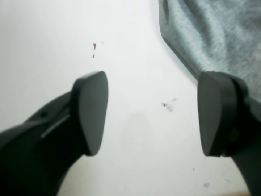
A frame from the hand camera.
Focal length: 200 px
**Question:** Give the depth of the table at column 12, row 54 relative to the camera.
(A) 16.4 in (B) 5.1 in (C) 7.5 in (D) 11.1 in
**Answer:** (D)

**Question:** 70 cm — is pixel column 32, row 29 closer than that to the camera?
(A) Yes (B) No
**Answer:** (A)

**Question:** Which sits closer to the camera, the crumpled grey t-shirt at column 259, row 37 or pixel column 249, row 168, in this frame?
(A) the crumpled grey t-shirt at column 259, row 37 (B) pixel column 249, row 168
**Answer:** (B)

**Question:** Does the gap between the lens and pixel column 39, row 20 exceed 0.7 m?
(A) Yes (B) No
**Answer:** (B)

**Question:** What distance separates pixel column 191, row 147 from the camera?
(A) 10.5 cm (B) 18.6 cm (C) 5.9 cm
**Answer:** (B)

